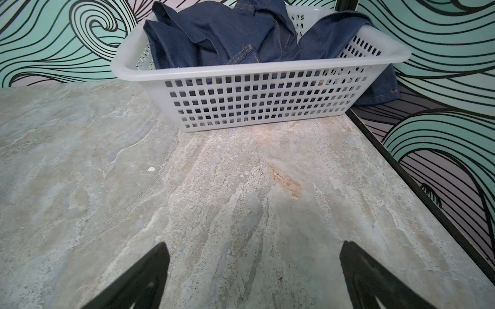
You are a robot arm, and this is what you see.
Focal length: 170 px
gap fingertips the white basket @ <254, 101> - 18 cm
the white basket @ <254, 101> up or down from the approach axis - up
